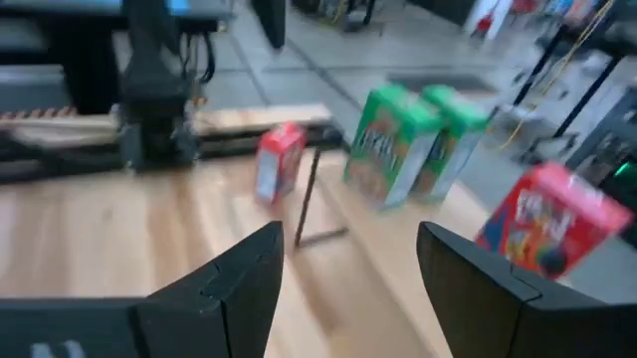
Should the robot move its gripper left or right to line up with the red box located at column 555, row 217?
right
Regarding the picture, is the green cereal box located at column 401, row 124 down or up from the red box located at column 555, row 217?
up
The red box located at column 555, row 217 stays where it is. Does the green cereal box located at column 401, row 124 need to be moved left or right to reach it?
right
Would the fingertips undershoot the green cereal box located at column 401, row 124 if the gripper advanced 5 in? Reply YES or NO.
YES
